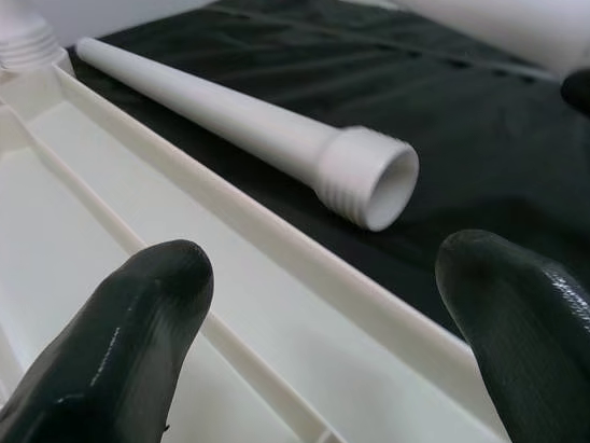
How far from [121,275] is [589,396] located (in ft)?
0.24

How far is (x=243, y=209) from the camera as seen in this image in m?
0.21

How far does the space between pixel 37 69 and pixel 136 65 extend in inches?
3.12

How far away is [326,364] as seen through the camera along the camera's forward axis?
16.0 cm

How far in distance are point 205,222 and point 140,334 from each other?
0.17 metres

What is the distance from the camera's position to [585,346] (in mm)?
61

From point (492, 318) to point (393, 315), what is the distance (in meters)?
0.08

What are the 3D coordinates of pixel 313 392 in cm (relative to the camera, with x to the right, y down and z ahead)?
(0.6, 6.0, 15.2)

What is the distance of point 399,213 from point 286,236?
0.279 feet

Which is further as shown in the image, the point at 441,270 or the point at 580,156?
the point at 580,156

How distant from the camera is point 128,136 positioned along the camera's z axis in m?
0.29

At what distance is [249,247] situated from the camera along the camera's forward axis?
8.33 inches

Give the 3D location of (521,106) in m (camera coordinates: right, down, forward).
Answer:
(0.181, -0.092, 0.349)

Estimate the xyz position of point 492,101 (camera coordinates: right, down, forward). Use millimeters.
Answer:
(162, -98, 359)

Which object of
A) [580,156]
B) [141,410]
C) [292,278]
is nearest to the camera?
[141,410]

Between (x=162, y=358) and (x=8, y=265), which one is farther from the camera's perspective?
(x=8, y=265)

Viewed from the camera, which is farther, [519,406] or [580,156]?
[580,156]

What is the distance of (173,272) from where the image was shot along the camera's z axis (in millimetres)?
82

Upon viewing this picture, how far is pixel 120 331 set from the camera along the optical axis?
0.203ft

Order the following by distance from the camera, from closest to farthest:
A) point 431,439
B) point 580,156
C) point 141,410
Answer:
point 141,410 → point 431,439 → point 580,156

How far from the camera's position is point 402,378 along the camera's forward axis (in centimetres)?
15.3

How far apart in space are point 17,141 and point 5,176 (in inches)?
1.72

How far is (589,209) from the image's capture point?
25.1 cm
